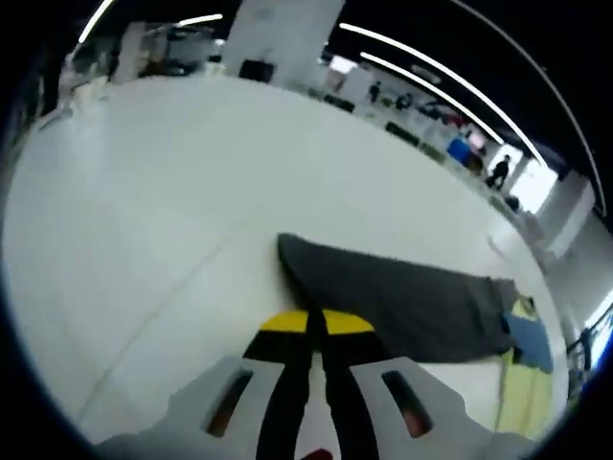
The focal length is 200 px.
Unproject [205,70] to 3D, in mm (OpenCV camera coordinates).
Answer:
(-590, -825, 745)

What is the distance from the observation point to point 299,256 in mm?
156

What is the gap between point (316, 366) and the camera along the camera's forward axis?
9.9 cm

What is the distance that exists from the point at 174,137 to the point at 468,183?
2.602m

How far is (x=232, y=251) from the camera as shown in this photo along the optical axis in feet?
0.467

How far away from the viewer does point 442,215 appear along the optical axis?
13.85 inches

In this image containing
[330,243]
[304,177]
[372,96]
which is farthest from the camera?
[372,96]

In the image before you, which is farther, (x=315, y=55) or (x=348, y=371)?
(x=315, y=55)

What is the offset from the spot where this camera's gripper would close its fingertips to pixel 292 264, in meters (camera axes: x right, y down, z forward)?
(-0.014, -0.020, 0.024)

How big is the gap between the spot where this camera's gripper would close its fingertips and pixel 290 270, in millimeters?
30

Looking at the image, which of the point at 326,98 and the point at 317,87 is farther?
the point at 326,98

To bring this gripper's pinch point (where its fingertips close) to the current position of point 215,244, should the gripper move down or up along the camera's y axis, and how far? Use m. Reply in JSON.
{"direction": "up", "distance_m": 0.034}

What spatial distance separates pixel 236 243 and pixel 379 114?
2251 mm

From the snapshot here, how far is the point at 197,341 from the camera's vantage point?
0.288ft

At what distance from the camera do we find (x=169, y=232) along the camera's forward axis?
0.130 meters

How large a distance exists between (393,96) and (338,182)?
8.043 metres

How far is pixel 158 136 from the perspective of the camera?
219 mm

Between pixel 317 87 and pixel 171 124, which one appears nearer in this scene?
pixel 171 124

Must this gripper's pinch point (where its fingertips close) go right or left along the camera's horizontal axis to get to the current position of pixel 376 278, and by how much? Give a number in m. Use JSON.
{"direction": "right", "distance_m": 0.055}

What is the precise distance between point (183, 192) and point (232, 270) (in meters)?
0.099

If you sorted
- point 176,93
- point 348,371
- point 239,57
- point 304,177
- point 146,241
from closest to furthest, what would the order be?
point 348,371
point 146,241
point 304,177
point 176,93
point 239,57

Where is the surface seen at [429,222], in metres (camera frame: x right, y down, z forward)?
(0.189, -0.001, 0.299)

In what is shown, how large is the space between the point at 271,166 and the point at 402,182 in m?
0.276

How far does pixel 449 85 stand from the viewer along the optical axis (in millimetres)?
4063

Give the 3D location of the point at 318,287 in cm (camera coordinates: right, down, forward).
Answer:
(0.3, 4.6, 13.9)

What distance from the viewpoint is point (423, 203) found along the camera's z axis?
35.1cm

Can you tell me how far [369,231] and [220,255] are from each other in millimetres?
154
